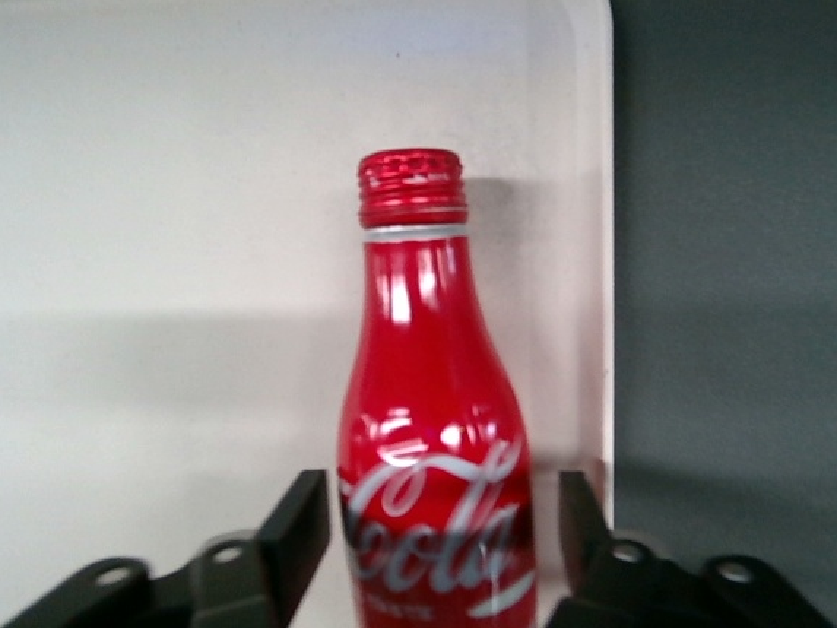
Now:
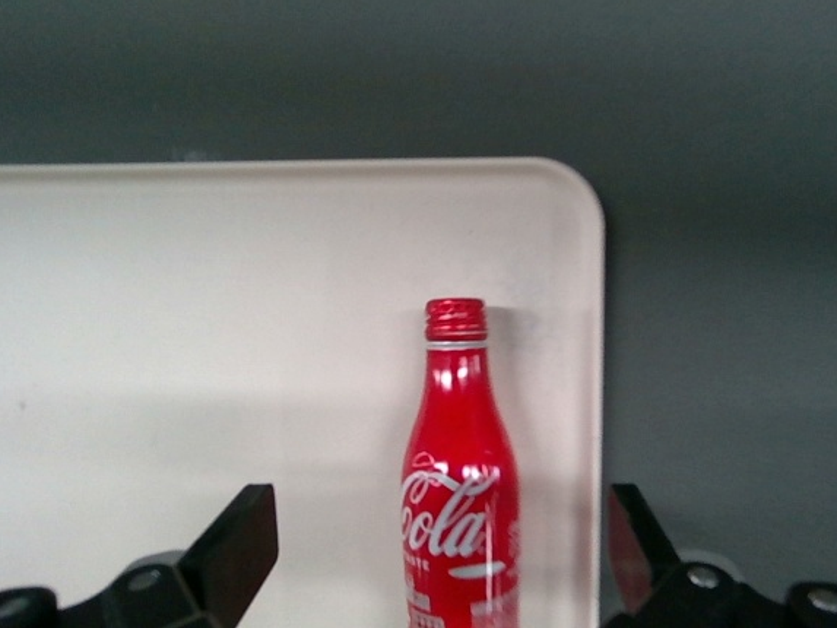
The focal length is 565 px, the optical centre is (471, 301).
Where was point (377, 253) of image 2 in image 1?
[253, 100]
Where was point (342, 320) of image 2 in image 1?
[208, 210]
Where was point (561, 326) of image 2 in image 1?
[548, 199]
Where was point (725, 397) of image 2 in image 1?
[811, 299]
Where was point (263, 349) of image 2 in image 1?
[96, 263]
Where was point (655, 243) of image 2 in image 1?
[697, 53]
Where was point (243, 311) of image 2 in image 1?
[60, 207]
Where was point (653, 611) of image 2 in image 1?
on the gripper
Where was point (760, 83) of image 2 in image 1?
out of view
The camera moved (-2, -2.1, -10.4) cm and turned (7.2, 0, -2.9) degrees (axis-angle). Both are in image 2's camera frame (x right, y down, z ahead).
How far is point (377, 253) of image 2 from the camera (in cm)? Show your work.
In image 1: (253, 100)
Lens distortion: small
Without the rotation = (253, 100) rotated by (-7.2, 0, 2.9) degrees = (269, 167)
Shift in x = 269 - 377 = -108 px
Pixels from centre = 269 - 471 = -202 px
Depth = (focal length * move right - pixels from centre * move ahead) / shift = (565 * (-2) - (-202) * (-10.4)) / (-108) = (-1130 - 2100.8) / (-108) = -3230.8 / (-108) = 29.9 cm
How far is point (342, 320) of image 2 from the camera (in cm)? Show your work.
In image 1: (208, 210)
Lens distortion: small
Without the rotation = (208, 210) rotated by (-7.2, 0, 2.9) degrees = (215, 269)
Shift in x = 215 - 342 = -127 px
Pixels from centre = 215 - 471 = -256 px
Depth = (focal length * move right - pixels from centre * move ahead) / shift = (565 * (-2) - (-256) * (-10.4)) / (-127) = (-1130 - 2662.4) / (-127) = -3792.4 / (-127) = 29.9 cm
